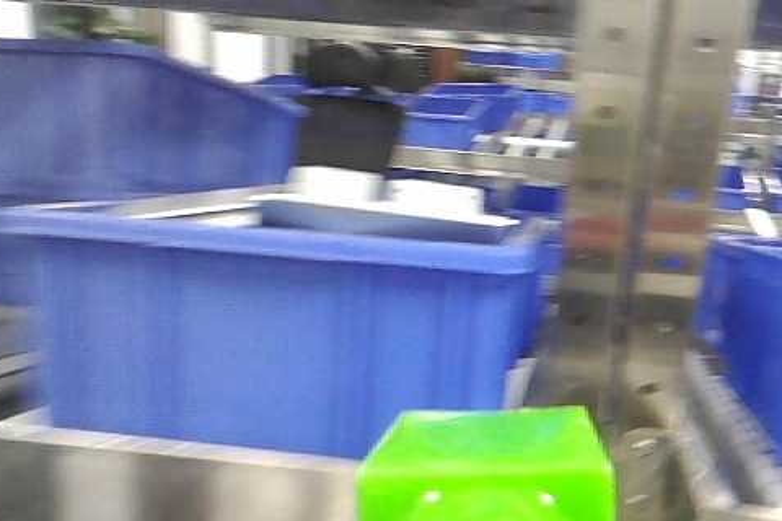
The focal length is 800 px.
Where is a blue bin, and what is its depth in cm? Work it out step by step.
Pixel: (259, 337)
Edges: (40, 325), (520, 346)
Size in pixels = sqrt((520 - 40)^2 + (346 - 325)^2) = 480 px
True size: about 32.8 cm
Depth = focal length * true size / size in pixels = 800 * 32.8 / 480 = 54.7 cm
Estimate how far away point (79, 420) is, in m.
0.571
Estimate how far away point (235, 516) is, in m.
0.549
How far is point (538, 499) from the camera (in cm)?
9.6
